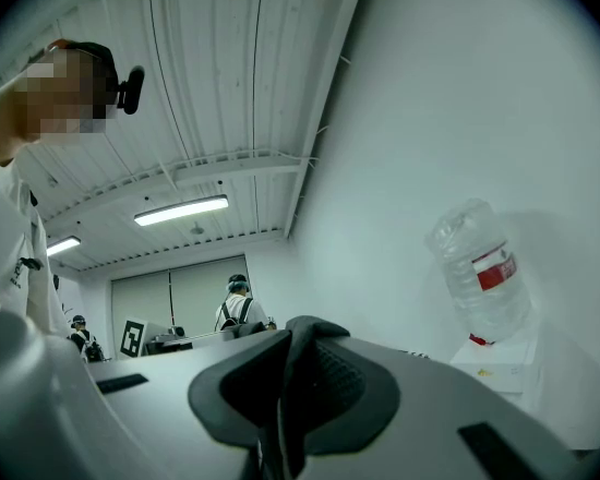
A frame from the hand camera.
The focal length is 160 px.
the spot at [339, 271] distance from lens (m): 1.84
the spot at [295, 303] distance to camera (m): 3.06
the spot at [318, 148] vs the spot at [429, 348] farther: spot at [318, 148]
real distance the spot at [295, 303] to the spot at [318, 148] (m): 2.66
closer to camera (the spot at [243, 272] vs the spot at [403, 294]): spot at [403, 294]
